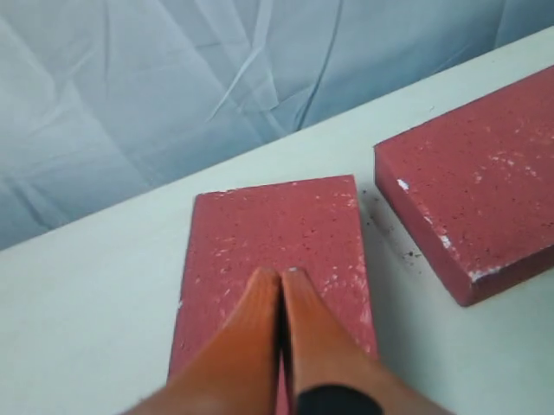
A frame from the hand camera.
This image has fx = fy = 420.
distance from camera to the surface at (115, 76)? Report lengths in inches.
about 13 inches
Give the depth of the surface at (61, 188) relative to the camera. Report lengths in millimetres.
about 405 millimetres
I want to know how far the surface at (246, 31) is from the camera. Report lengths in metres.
about 0.35 metres
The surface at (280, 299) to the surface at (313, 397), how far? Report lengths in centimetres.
about 4 centimetres
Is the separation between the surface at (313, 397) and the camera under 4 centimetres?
no
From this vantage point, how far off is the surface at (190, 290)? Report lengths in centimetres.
about 27 centimetres
